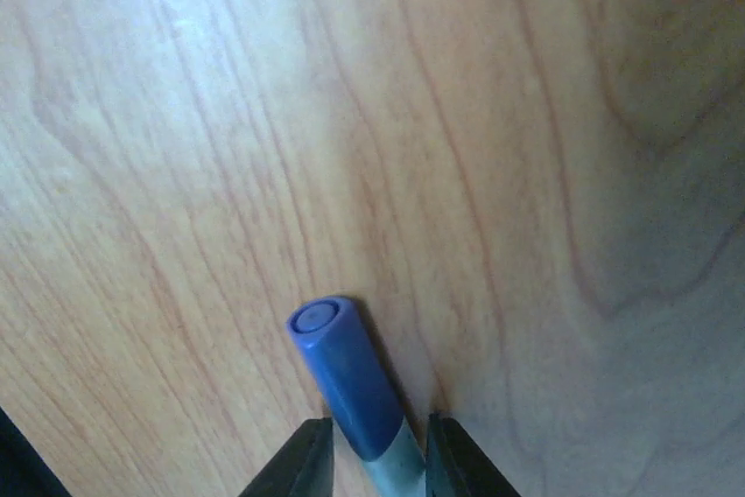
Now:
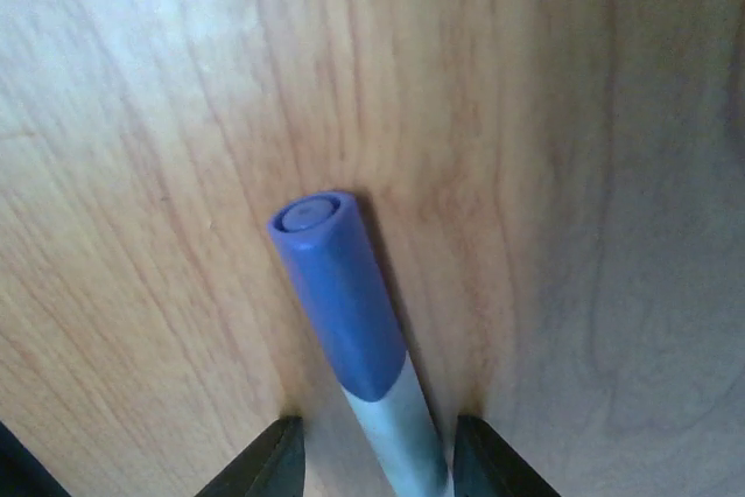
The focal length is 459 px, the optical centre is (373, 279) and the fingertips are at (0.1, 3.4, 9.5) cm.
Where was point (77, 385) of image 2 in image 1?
[114, 450]
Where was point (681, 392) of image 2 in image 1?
[602, 475]
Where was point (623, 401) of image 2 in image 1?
[553, 481]
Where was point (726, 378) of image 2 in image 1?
[638, 466]
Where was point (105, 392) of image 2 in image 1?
[135, 457]
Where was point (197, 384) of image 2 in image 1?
[205, 453]
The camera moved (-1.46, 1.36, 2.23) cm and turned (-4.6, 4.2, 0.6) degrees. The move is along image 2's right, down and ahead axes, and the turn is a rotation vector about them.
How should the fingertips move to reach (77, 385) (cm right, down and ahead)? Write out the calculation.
Match in image 1: (114, 450)
Lens distortion: small
Without the rotation = (114, 450) rotated by (4.6, -4.2, -0.6) degrees = (77, 419)
Parallax in y = 419 - 385 = 34 px
Pixels from centre = 419 - 279 = 140 px
Depth = (focal length × move down - pixels from centre × move ahead) / parallax = (459 × 1.36 - 140 × 2.23) / 34 = (624.24 - 312.2) / 34 = 312.04 / 34 = 9.2 cm
Right of the camera = (x - centre x) × depth / focal length = (77 - 373) × 9.2 / 459 = -5.9 cm
Down from the camera = (y - centre y) × depth / focal length = (385 - 279) × 9.2 / 459 = 2.1 cm
Offset = (right, down, depth) - fingertips = (-5.9, 2.1, 9.2) - (0.1, 3.4, 9.5) = (-6.0, -1.3, -0.3) cm
Between the fingers? no
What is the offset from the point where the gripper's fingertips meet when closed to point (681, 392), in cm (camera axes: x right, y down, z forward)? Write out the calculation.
Match in image 1: (602, 475)
Lens distortion: small
Without the rotation = (602, 475) rotated by (4.6, -4.2, -0.6) degrees = (557, 425)
Parallax in x = 557 - 681 = -124 px
Pixels from centre = 557 - 373 = 184 px
Depth = (focal length × move right - pixels from centre × move ahead) / parallax = (459 × (-1.46) - 184 × 2.23) / (-124) = (-670.14 - 410.32) / (-124) = -1080.46 / (-124) = 8.7 cm
Right of the camera = (x - centre x) × depth / focal length = (681 - 373) × 8.7 / 459 = 5.8 cm
Down from the camera = (y - centre y) × depth / focal length = (392 - 279) × 8.7 / 459 = 2.1 cm
Offset = (right, down, depth) - fingertips = (5.8, 2.1, 8.7) - (0.1, 3.4, 9.5) = (5.7, -1.3, -0.8) cm
Between the fingers? no
